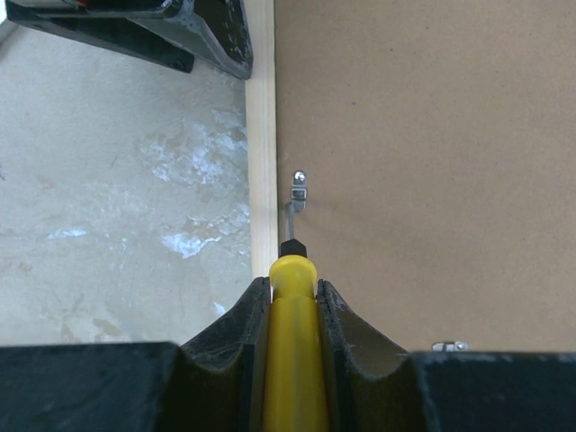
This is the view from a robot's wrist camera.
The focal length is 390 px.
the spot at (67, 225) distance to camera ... 23.4 centimeters
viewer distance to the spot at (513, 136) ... 21.0 centimeters
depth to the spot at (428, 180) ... 21.6 centimeters
